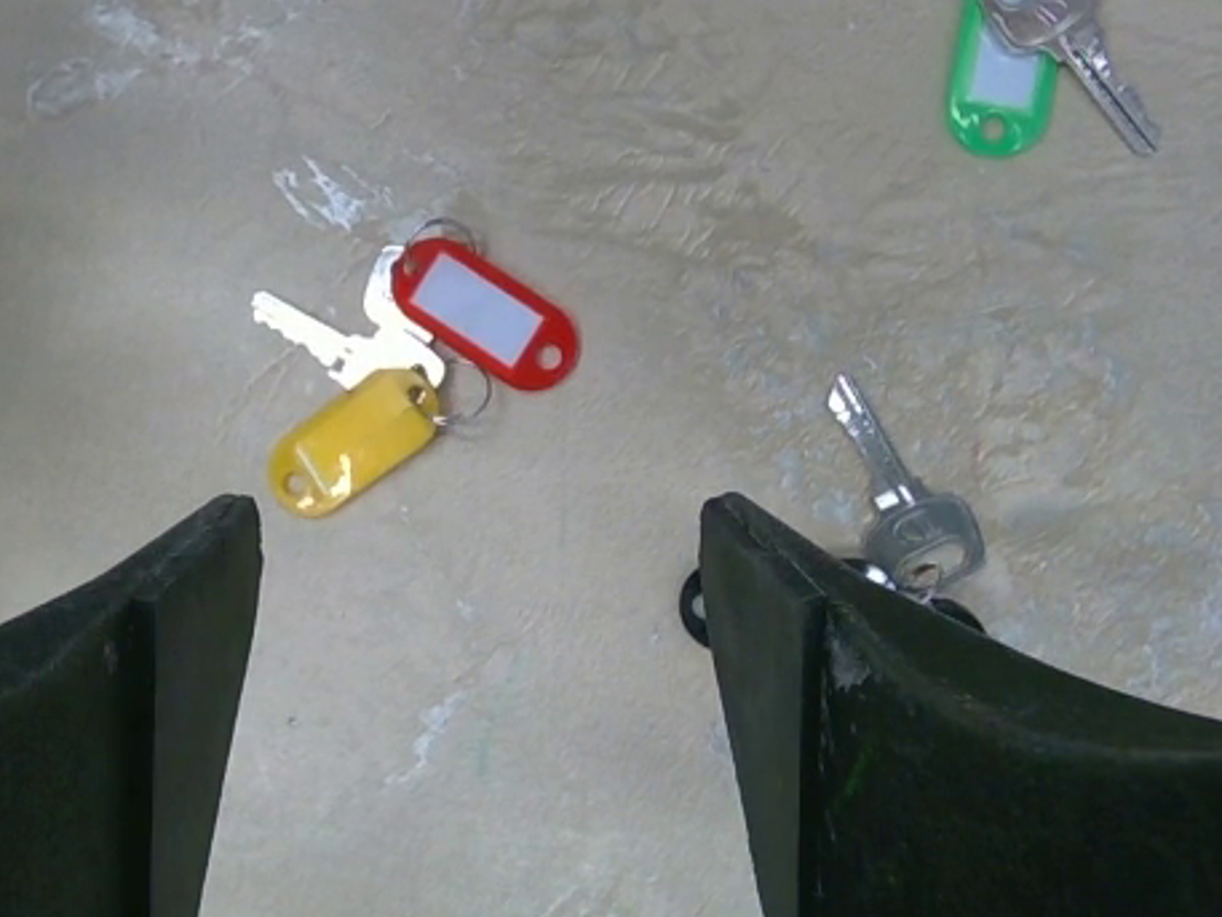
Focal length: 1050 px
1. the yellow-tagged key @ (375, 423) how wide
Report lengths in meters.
0.02 m
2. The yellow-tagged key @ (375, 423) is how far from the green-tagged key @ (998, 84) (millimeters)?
163 mm
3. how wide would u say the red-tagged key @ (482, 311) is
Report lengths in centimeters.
2 cm
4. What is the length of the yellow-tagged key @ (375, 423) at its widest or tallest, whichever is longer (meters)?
0.05 m
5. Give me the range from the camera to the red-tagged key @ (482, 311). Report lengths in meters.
0.25 m
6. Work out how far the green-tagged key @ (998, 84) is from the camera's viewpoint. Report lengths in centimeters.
24 cm
